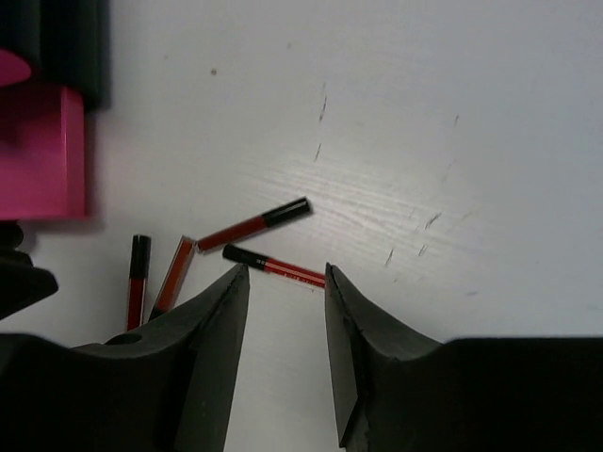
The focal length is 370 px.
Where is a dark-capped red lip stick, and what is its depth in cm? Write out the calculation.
Location: (300, 207)
Edge pixels: (197, 246), (309, 204)
Apparent size = sqrt((309 - 197)**2 + (246 - 204)**2) = 120 px
Physical size ~ 10.2 cm
Depth = focal length * physical size / apparent size = 370 * 10.2 / 120 = 31.4 cm
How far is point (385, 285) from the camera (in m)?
0.281
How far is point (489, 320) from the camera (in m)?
0.262
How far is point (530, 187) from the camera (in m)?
0.264
